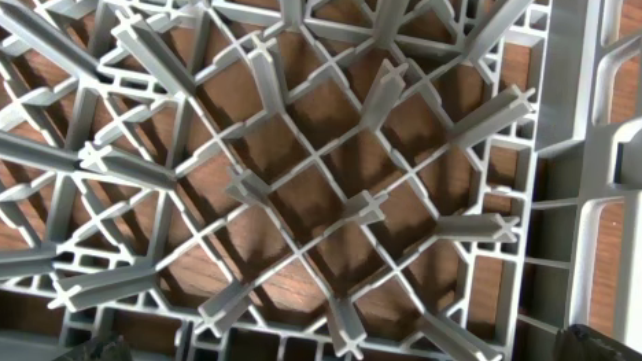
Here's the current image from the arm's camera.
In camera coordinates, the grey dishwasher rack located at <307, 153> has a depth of 264 mm.
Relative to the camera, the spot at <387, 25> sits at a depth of 240 mm.
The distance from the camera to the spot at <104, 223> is 247 mm.
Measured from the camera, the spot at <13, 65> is 270 mm away.
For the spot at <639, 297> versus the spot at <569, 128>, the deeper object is the spot at <569, 128>.
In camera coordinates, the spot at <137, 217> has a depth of 262 mm.
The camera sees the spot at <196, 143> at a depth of 265 mm.
